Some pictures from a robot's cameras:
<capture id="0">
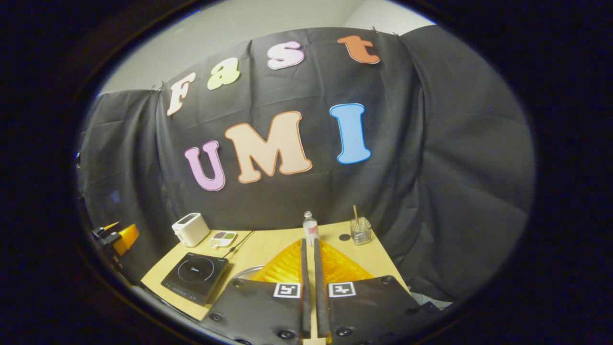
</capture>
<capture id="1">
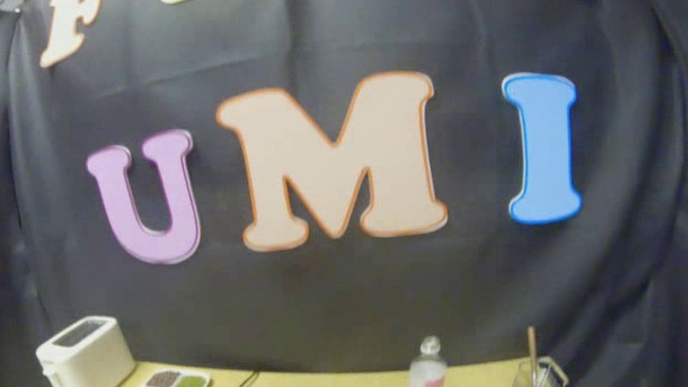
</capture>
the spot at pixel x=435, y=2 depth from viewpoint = 57.8 centimeters
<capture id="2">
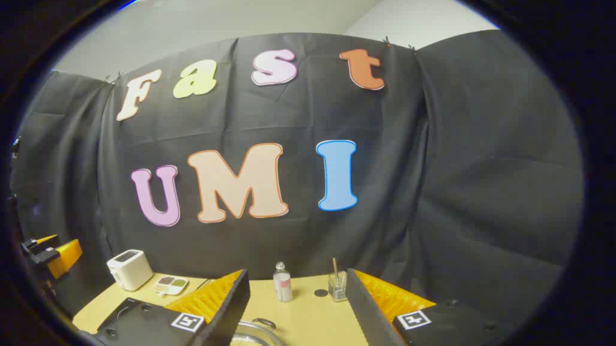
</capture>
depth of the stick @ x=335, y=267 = 65.2 centimeters
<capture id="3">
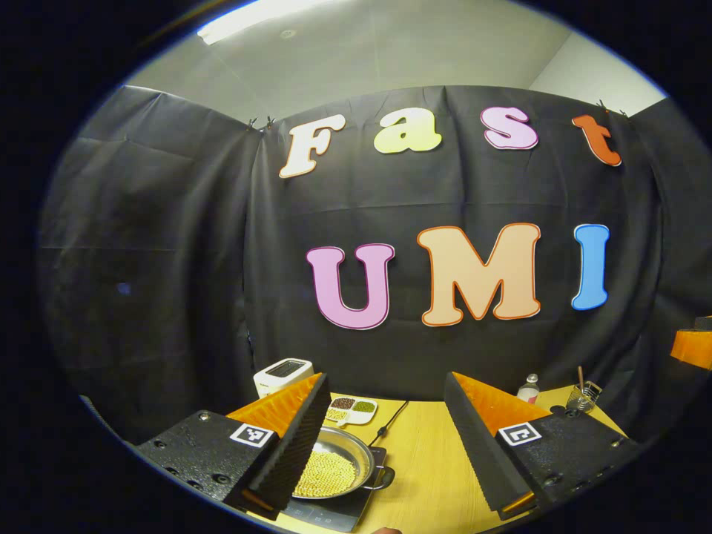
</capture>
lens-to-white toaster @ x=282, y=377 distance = 63.4 centimeters
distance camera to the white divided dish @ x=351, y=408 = 63.8 centimeters
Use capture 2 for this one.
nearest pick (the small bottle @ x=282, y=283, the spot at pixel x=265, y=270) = the small bottle @ x=282, y=283
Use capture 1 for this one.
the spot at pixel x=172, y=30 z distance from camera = 59.2 centimeters
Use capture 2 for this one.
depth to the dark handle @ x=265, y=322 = 41.1 centimeters
